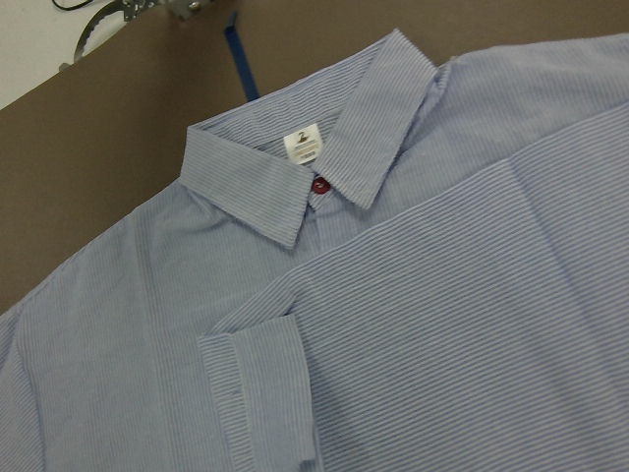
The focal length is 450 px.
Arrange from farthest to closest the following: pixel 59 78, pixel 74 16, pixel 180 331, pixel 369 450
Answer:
pixel 74 16 → pixel 59 78 → pixel 180 331 → pixel 369 450

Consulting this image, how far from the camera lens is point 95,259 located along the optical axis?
355mm

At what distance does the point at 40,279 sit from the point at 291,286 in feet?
0.724

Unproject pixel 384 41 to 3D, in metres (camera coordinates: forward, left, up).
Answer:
(0.308, -0.047, 0.131)

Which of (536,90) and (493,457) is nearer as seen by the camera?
(493,457)

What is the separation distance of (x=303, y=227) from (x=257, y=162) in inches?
2.32

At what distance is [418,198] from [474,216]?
0.035m

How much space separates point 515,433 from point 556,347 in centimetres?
5.0

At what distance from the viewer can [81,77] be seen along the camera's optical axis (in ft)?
1.313

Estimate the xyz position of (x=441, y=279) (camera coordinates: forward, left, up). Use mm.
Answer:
(268, -74, -27)

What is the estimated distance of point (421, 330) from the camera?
0.870 feet

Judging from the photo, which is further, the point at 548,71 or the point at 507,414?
the point at 548,71

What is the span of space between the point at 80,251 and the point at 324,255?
205mm

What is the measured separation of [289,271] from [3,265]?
0.864 feet

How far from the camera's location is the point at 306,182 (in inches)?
12.11

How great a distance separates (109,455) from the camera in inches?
12.44

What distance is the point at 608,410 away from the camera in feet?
0.743

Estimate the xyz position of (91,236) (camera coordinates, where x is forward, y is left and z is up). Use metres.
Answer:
(0.362, 0.178, -0.002)

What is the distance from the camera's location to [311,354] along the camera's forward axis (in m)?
0.284

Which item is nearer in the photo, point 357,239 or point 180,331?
point 357,239

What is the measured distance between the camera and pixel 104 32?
0.542m

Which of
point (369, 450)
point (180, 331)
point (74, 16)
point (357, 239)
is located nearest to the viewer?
point (369, 450)

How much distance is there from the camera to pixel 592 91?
0.265 m
